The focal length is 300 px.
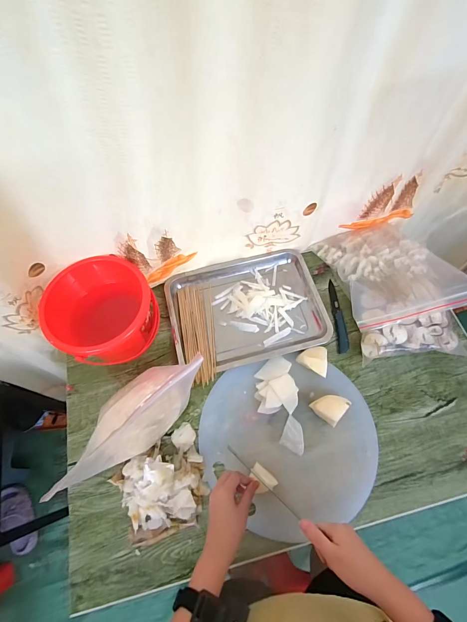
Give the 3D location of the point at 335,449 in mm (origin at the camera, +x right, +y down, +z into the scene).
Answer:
(204, 277, 609)

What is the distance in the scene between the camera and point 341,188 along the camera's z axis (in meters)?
0.643

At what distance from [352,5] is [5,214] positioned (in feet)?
1.728

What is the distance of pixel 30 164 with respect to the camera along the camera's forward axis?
0.415 m

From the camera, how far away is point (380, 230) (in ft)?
2.512

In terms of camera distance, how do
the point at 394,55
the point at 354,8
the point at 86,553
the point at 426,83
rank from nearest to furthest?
the point at 354,8 < the point at 394,55 < the point at 426,83 < the point at 86,553

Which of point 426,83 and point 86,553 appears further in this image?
point 86,553

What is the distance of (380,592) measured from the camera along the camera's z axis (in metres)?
0.376

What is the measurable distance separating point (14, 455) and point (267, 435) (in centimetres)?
114.3

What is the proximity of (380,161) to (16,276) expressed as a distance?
71.5cm

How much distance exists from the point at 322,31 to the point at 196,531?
76.3cm

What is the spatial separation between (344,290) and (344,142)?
341mm

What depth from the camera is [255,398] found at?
0.646 meters

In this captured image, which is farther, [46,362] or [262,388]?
[46,362]

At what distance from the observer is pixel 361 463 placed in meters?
0.596

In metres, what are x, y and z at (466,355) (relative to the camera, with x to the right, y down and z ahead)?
(0.501, 0.096, 0.656)

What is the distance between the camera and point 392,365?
68.1 centimetres

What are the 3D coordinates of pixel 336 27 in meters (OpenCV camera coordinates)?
(0.115, -0.318, 0.341)

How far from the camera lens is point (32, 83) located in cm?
34.1

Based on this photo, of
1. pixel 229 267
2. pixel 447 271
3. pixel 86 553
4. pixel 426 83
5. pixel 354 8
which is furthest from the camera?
pixel 229 267

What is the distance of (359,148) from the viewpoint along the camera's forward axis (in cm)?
55.3

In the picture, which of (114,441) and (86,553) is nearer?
(114,441)

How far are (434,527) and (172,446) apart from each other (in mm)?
1205
